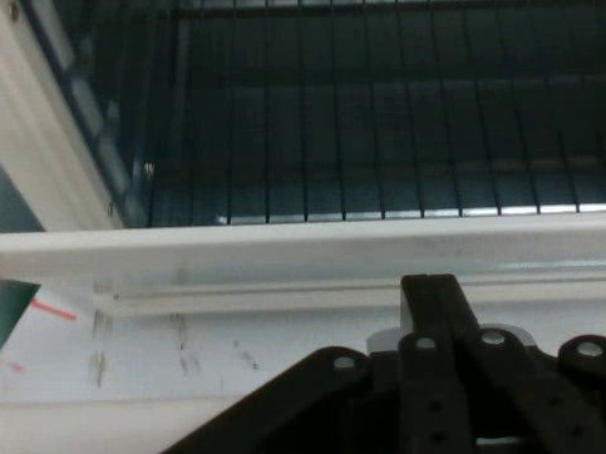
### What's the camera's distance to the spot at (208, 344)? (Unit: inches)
Roughly 18.6in.

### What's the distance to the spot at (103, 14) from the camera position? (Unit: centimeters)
Maybe 36.8cm.

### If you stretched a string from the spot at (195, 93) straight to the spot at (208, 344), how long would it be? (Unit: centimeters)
I get 17.9cm.

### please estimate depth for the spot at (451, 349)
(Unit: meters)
The spot at (451, 349) sits about 0.144m away.

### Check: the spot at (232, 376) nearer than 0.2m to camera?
No

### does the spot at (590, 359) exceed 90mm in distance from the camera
Yes

